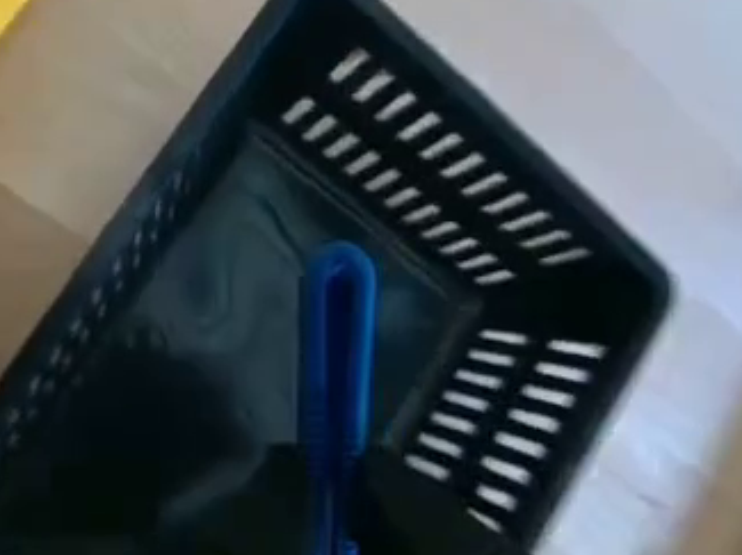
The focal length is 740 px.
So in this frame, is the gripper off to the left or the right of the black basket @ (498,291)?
left
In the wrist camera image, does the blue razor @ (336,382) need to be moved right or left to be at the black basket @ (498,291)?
right
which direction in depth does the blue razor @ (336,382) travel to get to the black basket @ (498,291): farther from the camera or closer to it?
farther
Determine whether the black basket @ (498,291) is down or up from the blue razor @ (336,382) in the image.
up
